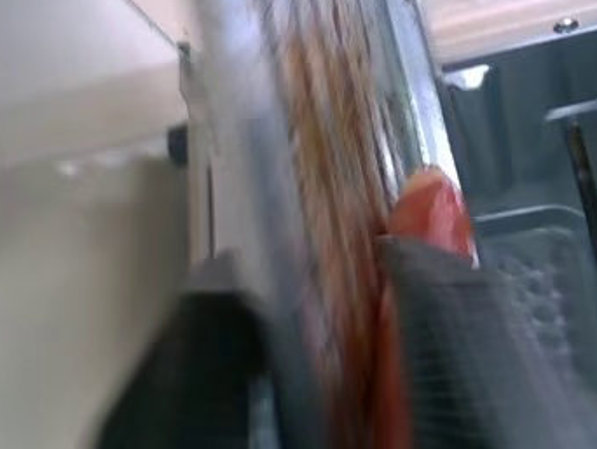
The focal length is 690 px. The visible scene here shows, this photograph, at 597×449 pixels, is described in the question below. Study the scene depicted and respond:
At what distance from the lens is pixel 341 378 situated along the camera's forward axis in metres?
0.080

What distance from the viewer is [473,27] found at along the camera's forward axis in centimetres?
25.9

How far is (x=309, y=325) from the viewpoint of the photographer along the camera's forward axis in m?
0.078

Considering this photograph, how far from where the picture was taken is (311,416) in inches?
2.97

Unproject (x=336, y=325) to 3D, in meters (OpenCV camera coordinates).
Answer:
(0.004, 0.012, 0.082)

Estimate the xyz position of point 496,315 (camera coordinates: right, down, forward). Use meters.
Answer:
(0.020, 0.009, 0.070)

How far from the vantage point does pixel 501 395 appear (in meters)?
0.062

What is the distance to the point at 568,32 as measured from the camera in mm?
243

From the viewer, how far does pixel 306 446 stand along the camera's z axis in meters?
0.075

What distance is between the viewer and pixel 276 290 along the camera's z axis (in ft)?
0.254

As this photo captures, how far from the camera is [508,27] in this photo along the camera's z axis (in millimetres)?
254

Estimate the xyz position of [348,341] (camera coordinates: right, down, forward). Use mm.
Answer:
(6, 14, 83)
